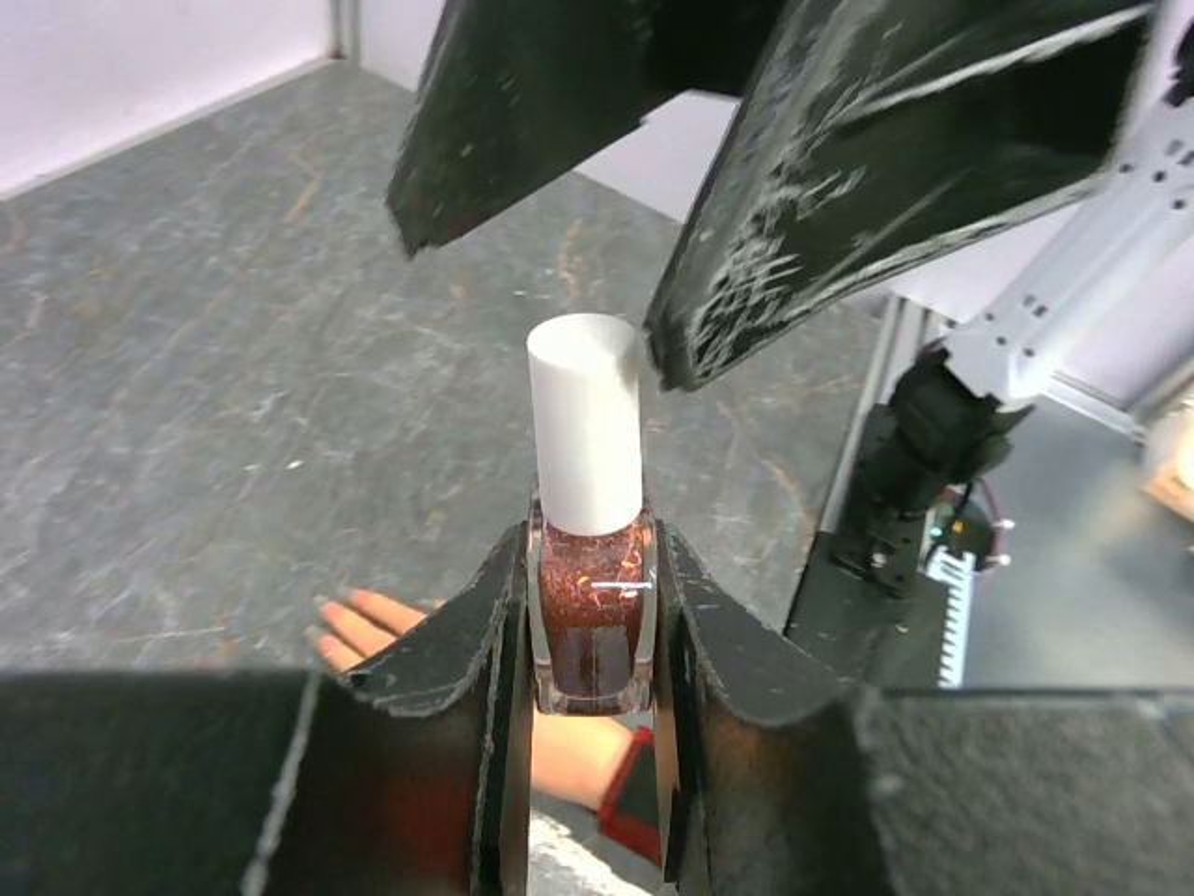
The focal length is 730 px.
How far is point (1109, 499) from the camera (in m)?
0.693
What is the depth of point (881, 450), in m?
0.588
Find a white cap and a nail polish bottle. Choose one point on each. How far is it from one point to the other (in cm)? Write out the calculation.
White cap: at (583, 355), depth ≈ 9.8 cm
Nail polish bottle: at (590, 523), depth ≈ 10.8 cm
Difference across the image ≈ 2.3 cm
Depth difference = 10.8 - 9.8 = 1.0 cm
Total distance = √(difference across the image² + depth difference²) = √(2.3² + 1.0²) = 2.5 cm
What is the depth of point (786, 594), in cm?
53.5
